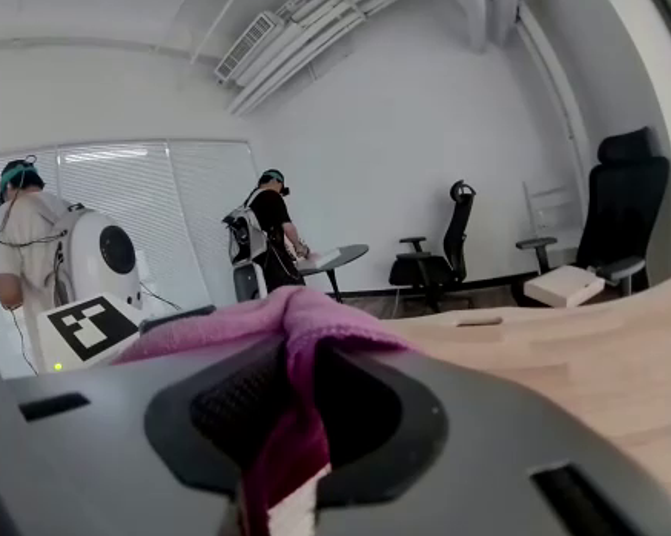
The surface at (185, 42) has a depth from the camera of 138.2 centimetres.
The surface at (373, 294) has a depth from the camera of 258.1 centimetres.
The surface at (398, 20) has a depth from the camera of 138.9 centimetres.
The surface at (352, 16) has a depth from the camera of 128.0 centimetres.
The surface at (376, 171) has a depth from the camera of 210.5 centimetres.
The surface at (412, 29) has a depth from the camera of 138.6 centimetres.
